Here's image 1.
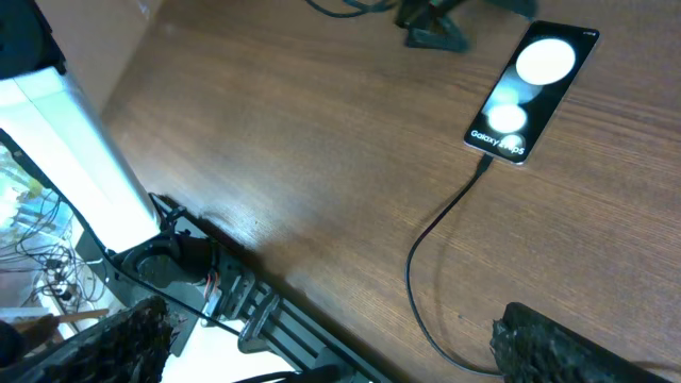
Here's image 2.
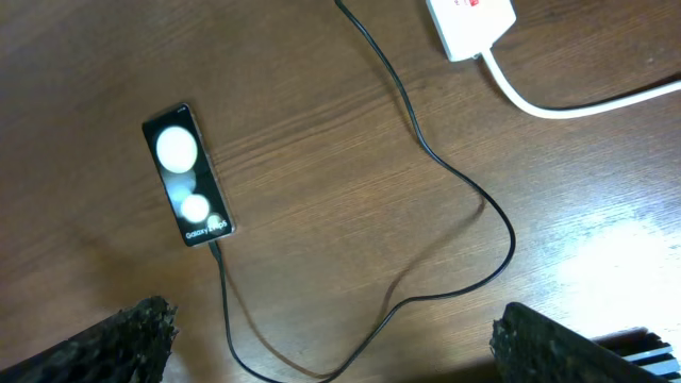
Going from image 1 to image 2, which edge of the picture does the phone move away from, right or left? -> Right
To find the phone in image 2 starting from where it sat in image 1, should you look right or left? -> Left
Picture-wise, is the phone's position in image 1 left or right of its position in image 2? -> Right
